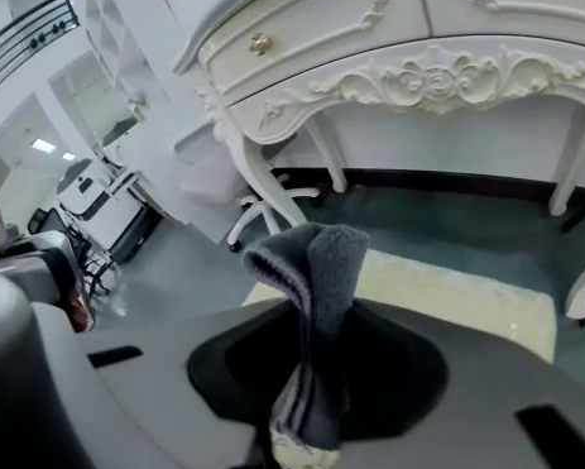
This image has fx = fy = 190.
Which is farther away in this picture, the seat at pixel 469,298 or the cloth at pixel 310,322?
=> the seat
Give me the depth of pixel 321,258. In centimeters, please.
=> 8.8 cm
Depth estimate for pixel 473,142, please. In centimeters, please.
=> 41.2 cm
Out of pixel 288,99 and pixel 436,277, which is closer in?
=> pixel 436,277
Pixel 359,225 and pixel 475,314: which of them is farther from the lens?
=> pixel 359,225
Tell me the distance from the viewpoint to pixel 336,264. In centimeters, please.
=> 8.8 cm
